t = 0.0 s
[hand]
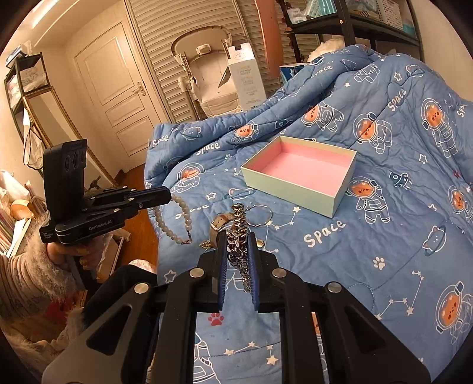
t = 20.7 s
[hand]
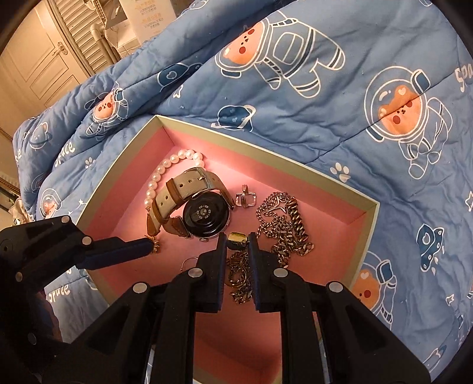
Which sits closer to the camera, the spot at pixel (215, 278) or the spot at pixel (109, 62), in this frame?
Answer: the spot at pixel (215, 278)
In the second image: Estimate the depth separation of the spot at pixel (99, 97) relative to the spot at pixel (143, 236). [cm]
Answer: 3.2 centimeters
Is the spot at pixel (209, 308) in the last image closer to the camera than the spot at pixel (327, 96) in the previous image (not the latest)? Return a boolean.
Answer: true
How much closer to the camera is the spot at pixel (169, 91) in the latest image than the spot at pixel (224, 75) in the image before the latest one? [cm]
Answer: 47.9 centimeters
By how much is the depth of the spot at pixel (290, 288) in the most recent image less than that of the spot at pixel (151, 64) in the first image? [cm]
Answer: 109.7 centimeters
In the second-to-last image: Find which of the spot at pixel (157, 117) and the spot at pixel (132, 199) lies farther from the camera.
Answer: the spot at pixel (157, 117)
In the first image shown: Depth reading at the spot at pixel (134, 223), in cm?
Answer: 135.6 centimeters
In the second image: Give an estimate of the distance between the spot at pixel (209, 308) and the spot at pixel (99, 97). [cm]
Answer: 29.0 centimeters
